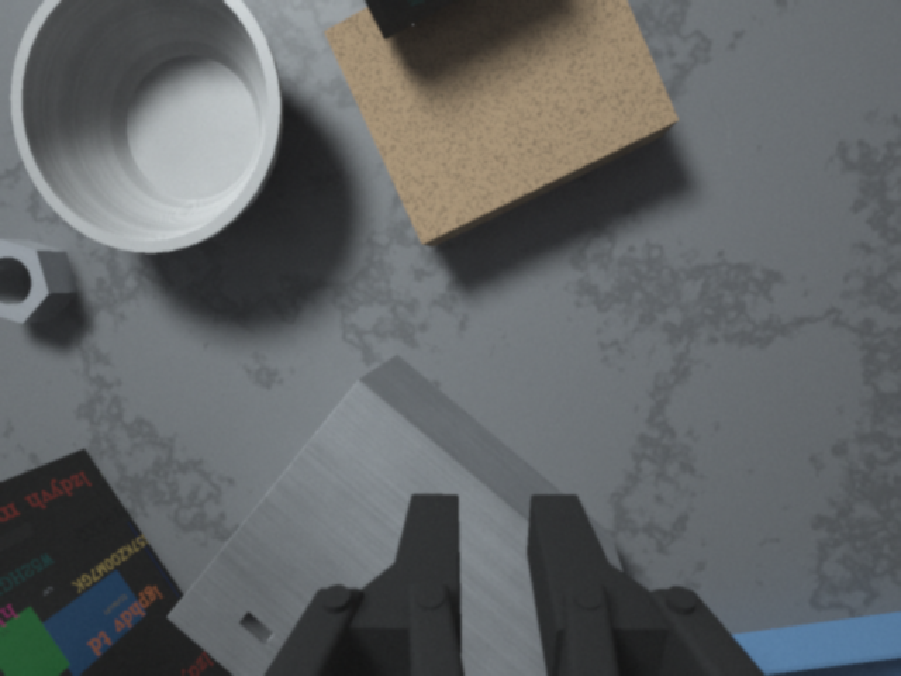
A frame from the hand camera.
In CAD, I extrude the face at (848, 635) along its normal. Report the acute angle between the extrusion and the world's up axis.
About 90 degrees

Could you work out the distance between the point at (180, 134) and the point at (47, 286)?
About 8.5 centimeters

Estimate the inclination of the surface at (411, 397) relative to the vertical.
About 0 degrees

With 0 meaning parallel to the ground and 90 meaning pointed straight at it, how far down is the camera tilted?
About 81 degrees

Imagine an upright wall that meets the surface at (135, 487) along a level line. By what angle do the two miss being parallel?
About 90 degrees

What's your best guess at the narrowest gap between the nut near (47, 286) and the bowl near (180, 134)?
About 3.6 centimeters

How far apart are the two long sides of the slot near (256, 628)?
About 0.6 centimeters

